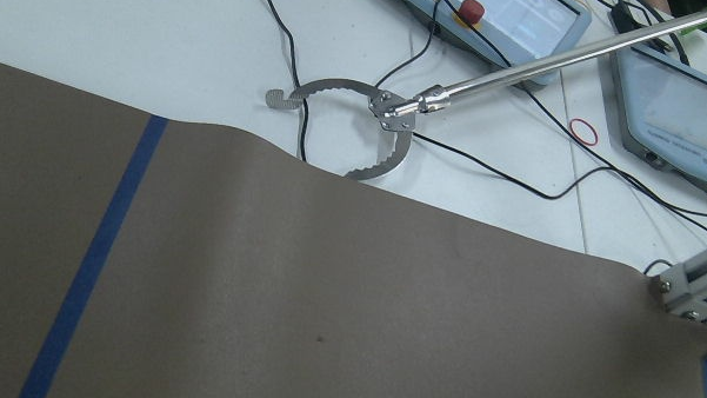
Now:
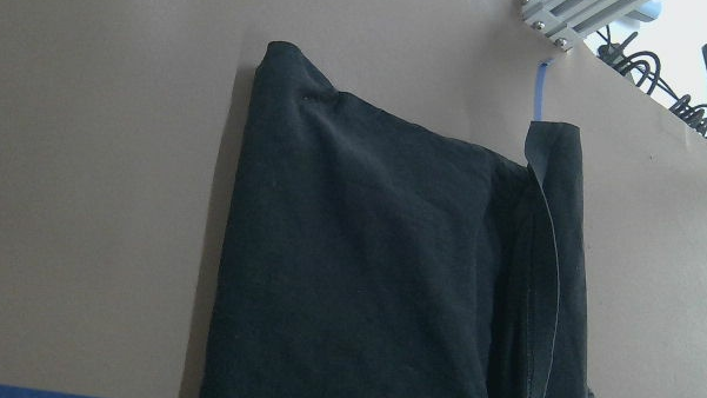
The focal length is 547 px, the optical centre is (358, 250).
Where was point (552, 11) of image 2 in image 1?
[706, 300]
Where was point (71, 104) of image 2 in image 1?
out of view
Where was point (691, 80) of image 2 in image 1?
out of view
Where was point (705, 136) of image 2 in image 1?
out of view
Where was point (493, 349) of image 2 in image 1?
out of view
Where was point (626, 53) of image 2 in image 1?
out of view
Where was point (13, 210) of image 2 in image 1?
out of view
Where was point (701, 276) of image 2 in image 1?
out of view
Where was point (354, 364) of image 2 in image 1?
out of view
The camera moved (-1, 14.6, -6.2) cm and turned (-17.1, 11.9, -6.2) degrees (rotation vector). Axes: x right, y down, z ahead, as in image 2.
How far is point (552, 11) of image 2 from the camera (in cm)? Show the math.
Match in image 1: (706, 300)
Lens distortion: small
Corrected for the turn = (706, 300) rotated by (17.1, -11.9, 6.2) degrees = (567, 166)
Shift in y = 166 - 11 = 155 px
Pixels from centre = 166 - 250 = -84 px
Depth = (focal length · move down - pixels from centre · move ahead) / shift = (547 · 14.6 - (-84) · (-6.2)) / 155 = (7986.2 - 520.8) / 155 = 7465.4 / 155 = 48.2 cm
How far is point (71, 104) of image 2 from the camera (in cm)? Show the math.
Match in image 1: out of view, so can't triangulate
Estimated depth ≈ 26.8 cm
